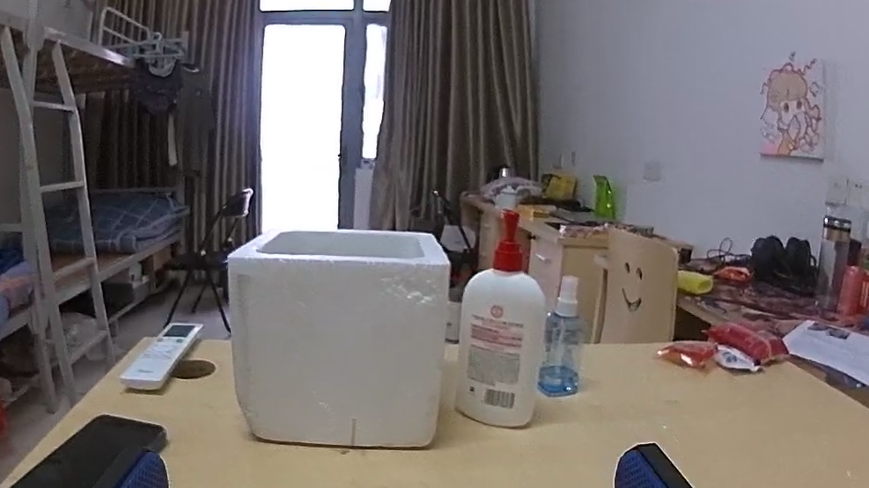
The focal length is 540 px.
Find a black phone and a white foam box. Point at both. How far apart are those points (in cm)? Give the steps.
Black phone: at (69, 469), depth ≈ 34.7 cm
White foam box: at (339, 315), depth ≈ 41.5 cm
Offset in the image plane ≈ 23.8 cm
Depth offset = 41.5 - 34.7 = 6.8 cm
Distance = √(offset in the image plane² + depth offset²) = √(23.8² + 6.8²) = 24.8 cm
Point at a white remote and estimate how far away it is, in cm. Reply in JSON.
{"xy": [148, 375], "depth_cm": 52.4}
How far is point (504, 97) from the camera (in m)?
3.63
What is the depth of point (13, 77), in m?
1.35
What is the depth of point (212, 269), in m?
2.90
